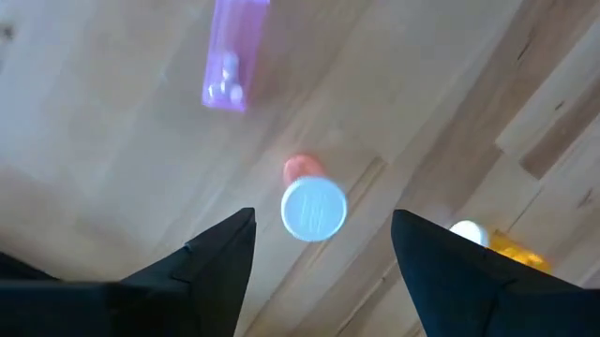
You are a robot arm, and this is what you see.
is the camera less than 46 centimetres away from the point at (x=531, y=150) Yes
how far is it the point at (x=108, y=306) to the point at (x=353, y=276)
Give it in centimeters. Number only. 18.5
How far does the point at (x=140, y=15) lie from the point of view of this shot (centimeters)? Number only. 15.6
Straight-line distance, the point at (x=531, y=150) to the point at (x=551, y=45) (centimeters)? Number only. 6.3
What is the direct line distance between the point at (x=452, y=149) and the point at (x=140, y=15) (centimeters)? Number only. 19.2
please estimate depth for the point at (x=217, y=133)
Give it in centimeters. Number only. 17.3
